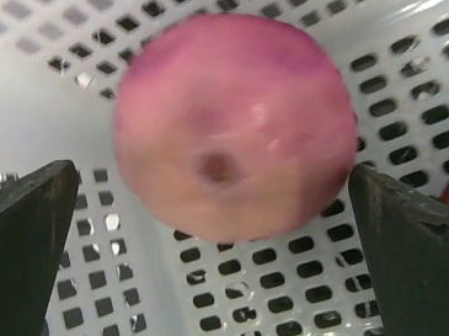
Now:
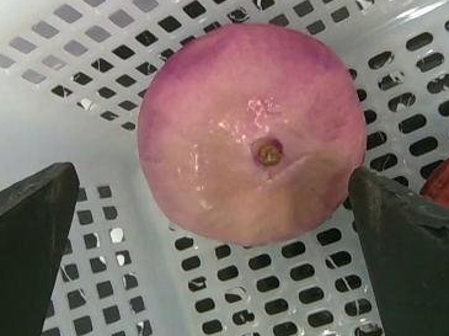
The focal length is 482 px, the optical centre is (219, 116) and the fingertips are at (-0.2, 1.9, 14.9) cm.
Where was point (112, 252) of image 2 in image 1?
[107, 241]
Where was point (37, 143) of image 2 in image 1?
[31, 119]
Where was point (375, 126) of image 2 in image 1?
[395, 116]
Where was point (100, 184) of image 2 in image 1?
[96, 167]
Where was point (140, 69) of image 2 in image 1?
[143, 43]
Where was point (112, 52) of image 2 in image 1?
[115, 22]
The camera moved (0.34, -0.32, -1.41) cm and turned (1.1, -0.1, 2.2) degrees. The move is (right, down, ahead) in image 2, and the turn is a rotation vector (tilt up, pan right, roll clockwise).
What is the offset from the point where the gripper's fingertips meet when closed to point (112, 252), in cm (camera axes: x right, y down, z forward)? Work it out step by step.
In image 1: (107, 241)
Lens distortion: small
Corrected for the turn = (107, 241) rotated by (-1.1, 0.1, -2.2) degrees = (112, 255)
Disparity in y = 255 − 252 = 3 px, too small to triangulate
Estimated depth ≈ 21.2 cm
Right of the camera = (x − centre x) × depth ÷ focal length = (112 − 219) × 21.2 ÷ 482 = -4.7 cm
Down from the camera = (y − centre y) × depth ÷ focal length = (252 − 116) × 21.2 ÷ 482 = 6.0 cm
From the fingertips = (right, down, depth) − fingertips = (-4.7, 6.0, 21.2) − (-0.2, 1.9, 14.9) = (-4.5, 4.1, 6.3) cm
Between the fingers? no
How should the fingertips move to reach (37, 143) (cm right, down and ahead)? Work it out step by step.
In image 1: (31, 119)
Lens distortion: small
Corrected for the turn = (31, 119) rotated by (-1.1, 0.1, -2.2) degrees = (32, 135)
Disparity in y = 135 − 143 = -8 px, too small to triangulate
Estimated depth ≈ 19.7 cm
Right of the camera = (x − centre x) × depth ÷ focal length = (37 − 219) × 19.7 ÷ 482 = -7.4 cm
Down from the camera = (y − centre y) × depth ÷ focal length = (143 − 116) × 19.7 ÷ 482 = 1.1 cm
From the fingertips = (right, down, depth) − fingertips = (-7.4, 1.1, 19.7) − (-0.2, 1.9, 14.9) = (-7.2, -0.8, 4.8) cm
Between the fingers? no
